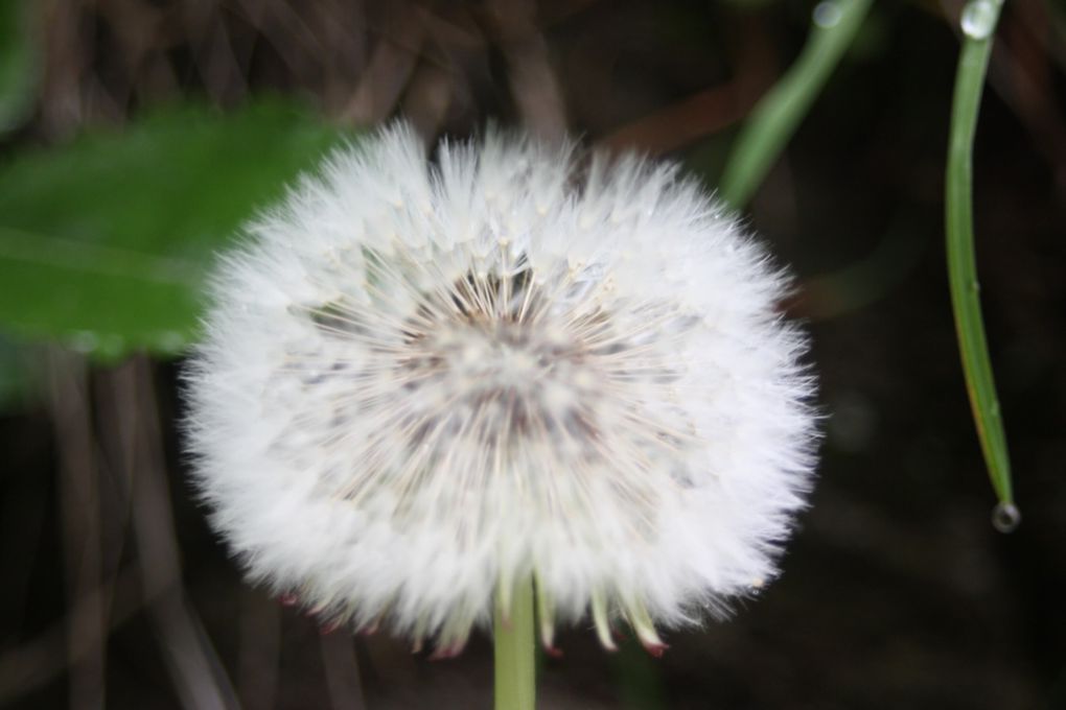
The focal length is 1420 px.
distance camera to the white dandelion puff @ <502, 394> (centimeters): 10
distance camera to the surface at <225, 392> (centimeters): 10
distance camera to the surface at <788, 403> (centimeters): 10
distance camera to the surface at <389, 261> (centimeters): 10
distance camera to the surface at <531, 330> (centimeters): 10
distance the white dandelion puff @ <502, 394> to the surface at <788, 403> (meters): 0.02
